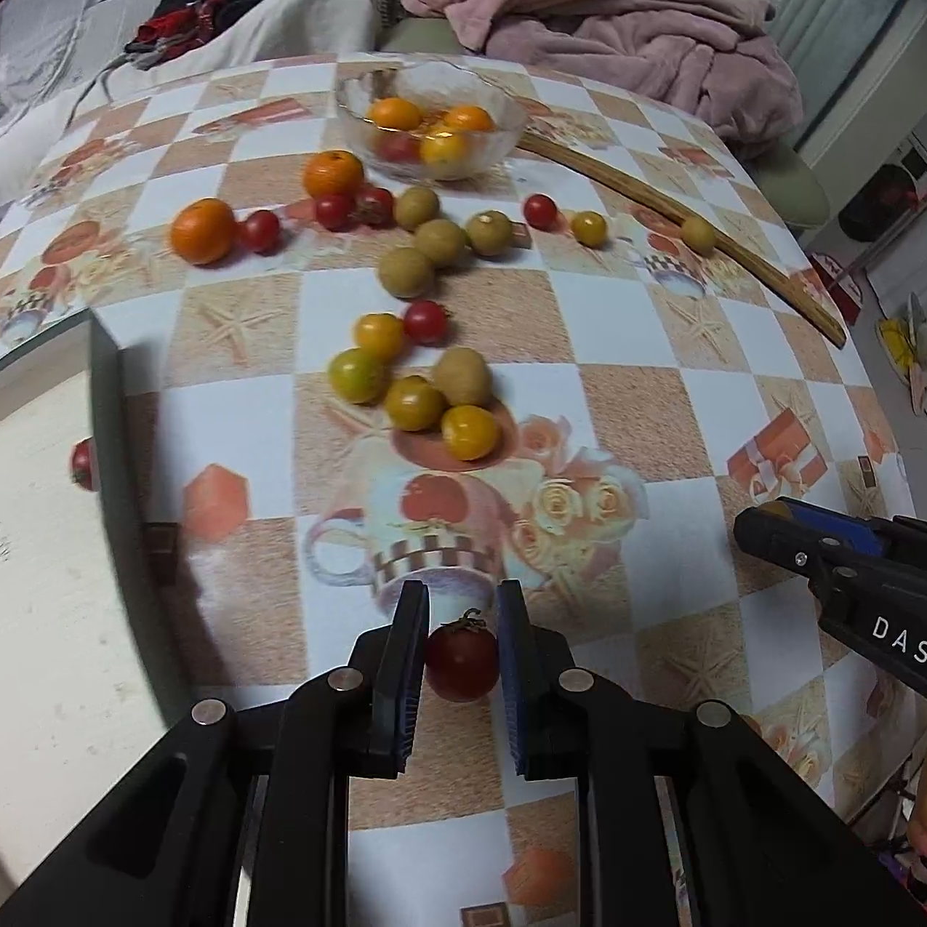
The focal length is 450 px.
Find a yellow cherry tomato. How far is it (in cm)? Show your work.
Position in the image: (472, 432)
Edge pixels: (442, 432), (499, 432)
Size in pixels = 499 − 442 = 57 px
True size ≈ 2.2 cm
Depth = focal length × true size ÷ size in pixels = 450 × 2.2 ÷ 57 = 17.4 cm
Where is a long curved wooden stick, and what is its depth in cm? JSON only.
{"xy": [641, 193], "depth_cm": 26.9}
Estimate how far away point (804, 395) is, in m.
0.245
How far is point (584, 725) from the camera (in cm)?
6.8
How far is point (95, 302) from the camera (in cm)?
17.7
